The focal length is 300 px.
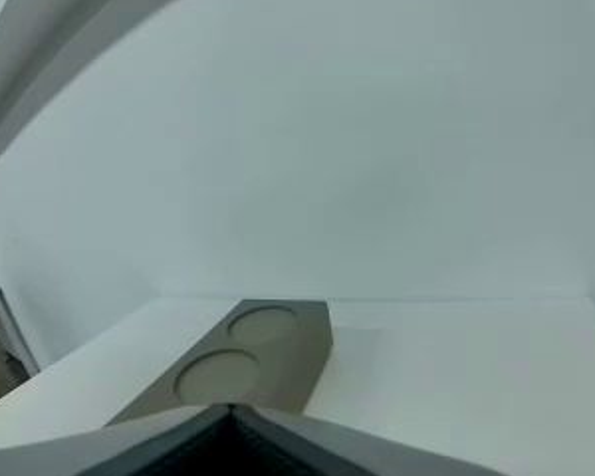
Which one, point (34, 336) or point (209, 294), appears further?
point (34, 336)

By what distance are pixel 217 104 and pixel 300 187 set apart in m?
0.20

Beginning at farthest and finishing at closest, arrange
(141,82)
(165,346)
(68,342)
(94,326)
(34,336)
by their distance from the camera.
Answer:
(34,336) > (68,342) > (94,326) > (141,82) > (165,346)

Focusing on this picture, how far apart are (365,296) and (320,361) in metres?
0.17

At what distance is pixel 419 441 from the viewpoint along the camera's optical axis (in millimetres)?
223

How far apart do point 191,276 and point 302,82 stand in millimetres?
425

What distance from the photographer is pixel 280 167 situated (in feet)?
1.51

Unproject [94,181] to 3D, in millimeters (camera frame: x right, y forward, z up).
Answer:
(-492, 626, 148)

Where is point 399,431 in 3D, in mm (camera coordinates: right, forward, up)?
(96, 237, -168)

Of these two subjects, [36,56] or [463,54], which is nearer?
[463,54]

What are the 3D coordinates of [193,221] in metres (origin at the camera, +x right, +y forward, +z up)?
(-0.199, 0.551, 0.034)

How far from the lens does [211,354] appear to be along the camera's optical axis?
0.941 ft

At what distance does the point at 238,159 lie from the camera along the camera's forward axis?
1.575ft

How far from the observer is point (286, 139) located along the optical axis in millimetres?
444

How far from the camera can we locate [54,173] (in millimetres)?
683

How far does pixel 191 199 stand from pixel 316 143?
10.11 inches

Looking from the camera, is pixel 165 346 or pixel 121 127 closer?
pixel 165 346

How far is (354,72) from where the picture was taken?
386 millimetres

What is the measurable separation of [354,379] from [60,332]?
1301mm

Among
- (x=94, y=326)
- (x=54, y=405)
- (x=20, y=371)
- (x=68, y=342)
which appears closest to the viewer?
(x=54, y=405)

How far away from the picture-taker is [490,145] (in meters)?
0.36

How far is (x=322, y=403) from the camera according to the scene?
0.937 ft

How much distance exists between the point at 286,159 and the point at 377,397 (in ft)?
1.12
